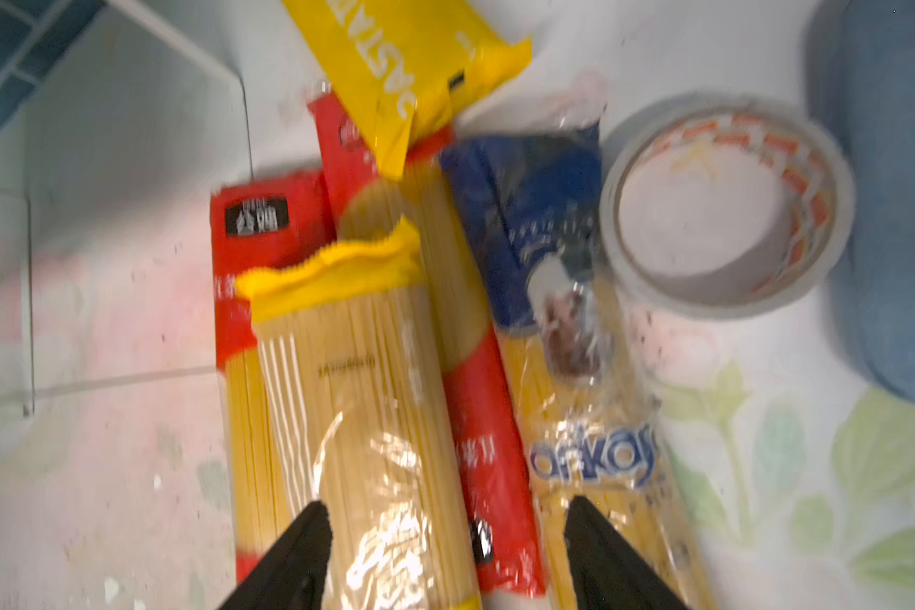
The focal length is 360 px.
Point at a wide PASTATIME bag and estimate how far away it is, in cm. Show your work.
Position in the image: (361, 376)
Opposite edges: (276, 444), (448, 414)
Size in pixels = √((448 - 276)² + (444 - 414)²) = 175 px
Physical size ≈ 8.0 cm
Depth = focal length × physical size / size in pixels = 360 × 8.0 / 175 = 16.5 cm
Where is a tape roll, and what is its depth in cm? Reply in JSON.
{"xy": [717, 304], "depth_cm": 15.7}
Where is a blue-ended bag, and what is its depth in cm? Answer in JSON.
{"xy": [531, 212], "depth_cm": 16.5}
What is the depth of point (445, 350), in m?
0.184
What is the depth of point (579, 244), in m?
0.160
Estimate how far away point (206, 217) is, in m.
0.290
